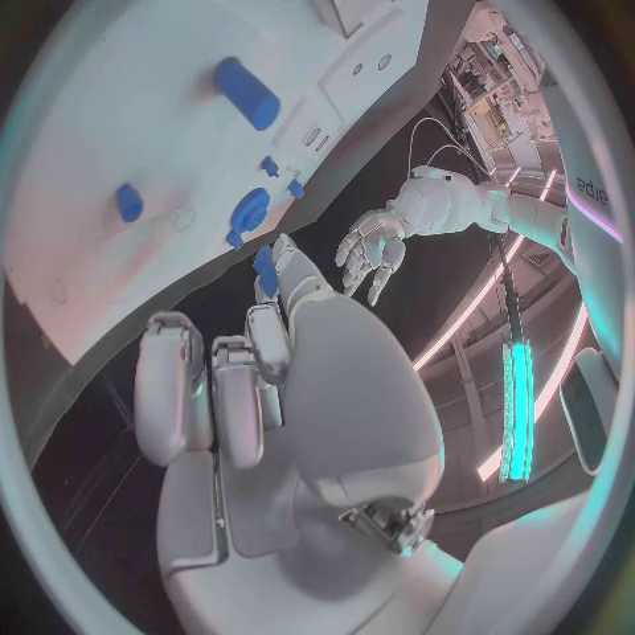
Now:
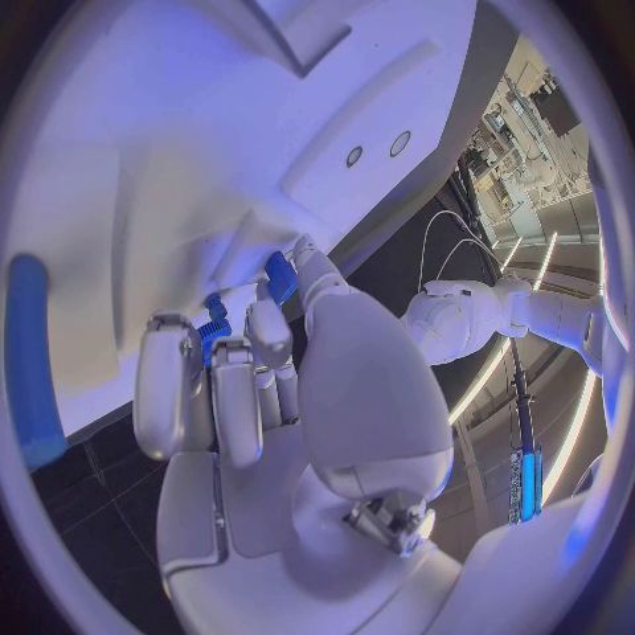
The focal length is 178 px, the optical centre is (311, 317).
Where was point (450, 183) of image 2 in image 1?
[438, 98]
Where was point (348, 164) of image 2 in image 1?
[354, 73]
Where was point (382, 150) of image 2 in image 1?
[374, 65]
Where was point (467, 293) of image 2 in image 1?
[448, 177]
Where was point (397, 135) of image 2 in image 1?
[382, 57]
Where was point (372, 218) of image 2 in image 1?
[367, 119]
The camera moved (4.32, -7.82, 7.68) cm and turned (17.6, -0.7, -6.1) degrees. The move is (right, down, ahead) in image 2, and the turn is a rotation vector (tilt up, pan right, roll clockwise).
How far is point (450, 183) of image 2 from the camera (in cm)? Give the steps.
In image 1: (438, 98)
Lens distortion: too large to triangulate
Depth ~ 46.9 cm
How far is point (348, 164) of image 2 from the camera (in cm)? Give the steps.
In image 1: (354, 73)
Lens distortion: too large to triangulate
Depth ~ 9.5 cm
